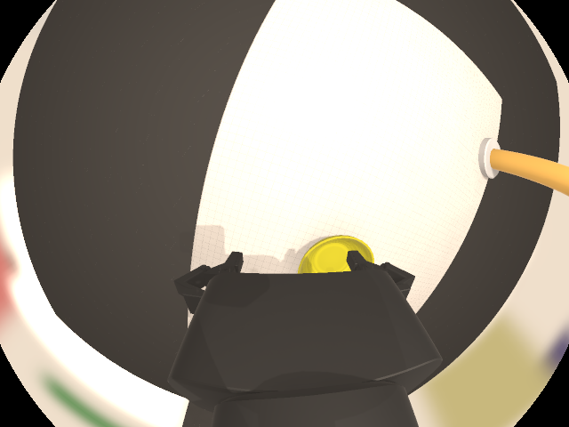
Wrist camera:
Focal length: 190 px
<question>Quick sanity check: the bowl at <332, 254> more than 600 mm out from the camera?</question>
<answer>No.</answer>
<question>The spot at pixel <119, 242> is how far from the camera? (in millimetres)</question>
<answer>1086 mm.</answer>
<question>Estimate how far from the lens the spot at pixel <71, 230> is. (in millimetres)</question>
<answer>1061 mm.</answer>
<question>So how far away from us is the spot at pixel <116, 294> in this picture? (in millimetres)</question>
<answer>1276 mm.</answer>
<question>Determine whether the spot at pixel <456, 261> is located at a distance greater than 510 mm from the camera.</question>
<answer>Yes.</answer>
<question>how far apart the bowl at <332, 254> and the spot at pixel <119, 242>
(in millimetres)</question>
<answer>1541 mm.</answer>
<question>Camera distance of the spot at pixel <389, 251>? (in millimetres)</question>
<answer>314 mm.</answer>
